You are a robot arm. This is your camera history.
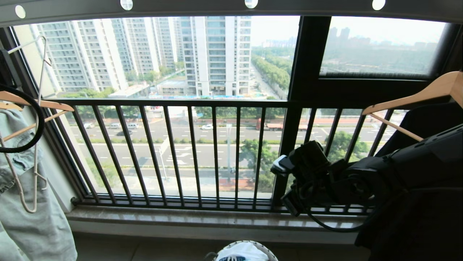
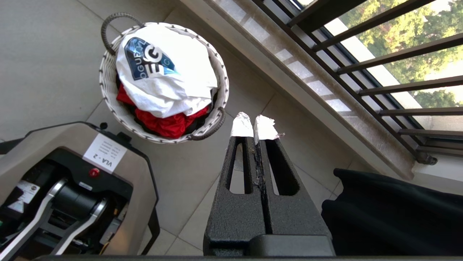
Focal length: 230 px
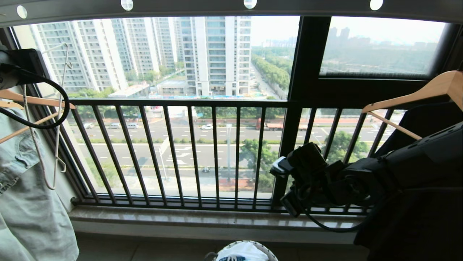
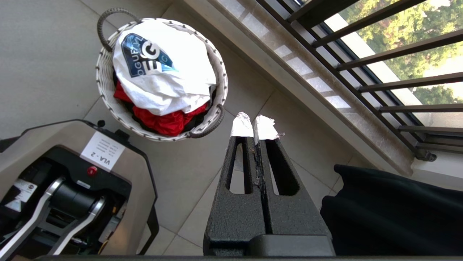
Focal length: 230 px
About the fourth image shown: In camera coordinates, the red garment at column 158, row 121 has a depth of 30 in.
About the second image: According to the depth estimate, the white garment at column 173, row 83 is 27 in from the camera.
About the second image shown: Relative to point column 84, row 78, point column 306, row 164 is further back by 10 in.
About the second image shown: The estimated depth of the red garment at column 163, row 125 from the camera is 30 in.
